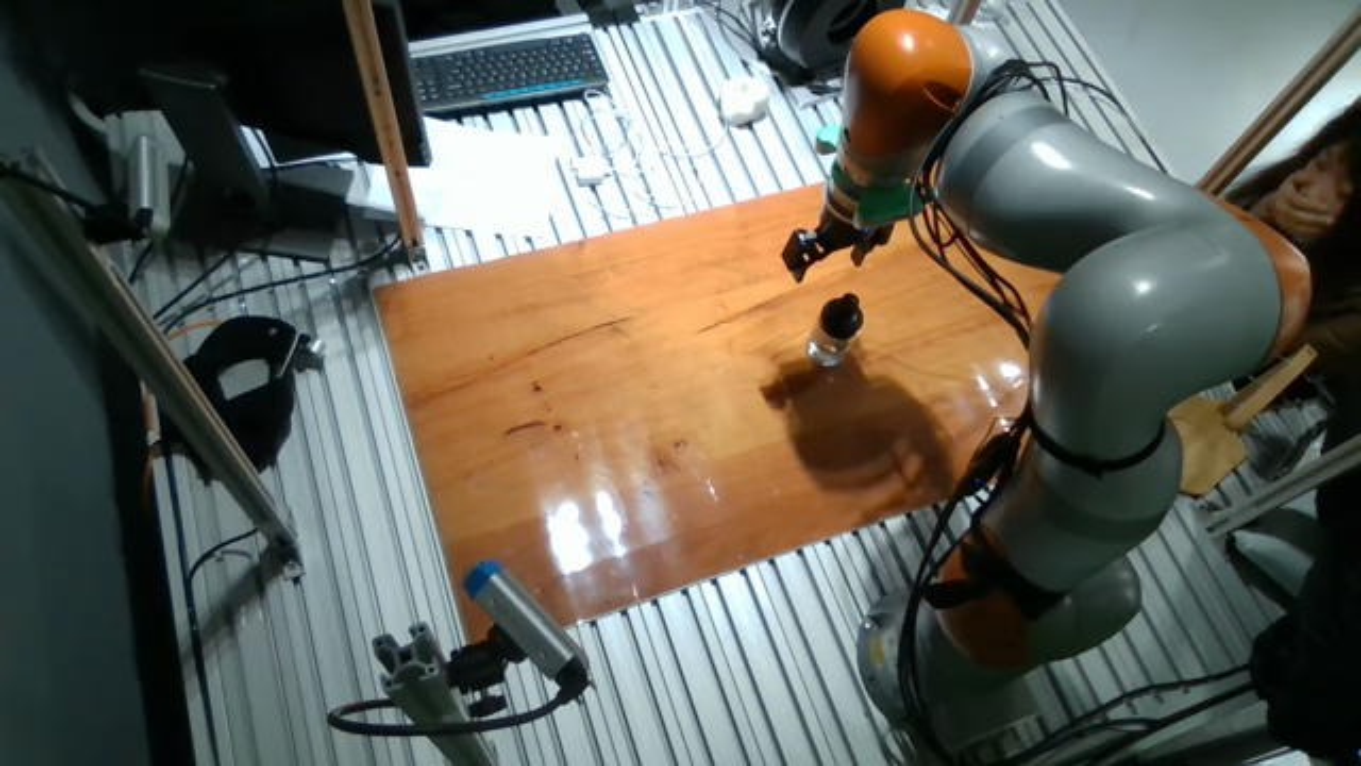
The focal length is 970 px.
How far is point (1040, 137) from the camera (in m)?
0.828
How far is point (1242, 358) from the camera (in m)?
0.712
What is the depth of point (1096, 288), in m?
0.712
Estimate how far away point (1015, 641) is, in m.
0.936
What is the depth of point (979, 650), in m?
0.956
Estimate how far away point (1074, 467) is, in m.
0.812
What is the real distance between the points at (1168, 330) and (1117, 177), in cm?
17.5
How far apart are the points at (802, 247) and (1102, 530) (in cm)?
53.6
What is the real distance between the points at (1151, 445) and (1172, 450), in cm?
4.2
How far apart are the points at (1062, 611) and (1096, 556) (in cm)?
7.9
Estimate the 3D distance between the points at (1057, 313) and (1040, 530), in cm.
24.5
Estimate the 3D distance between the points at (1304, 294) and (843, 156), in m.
0.512
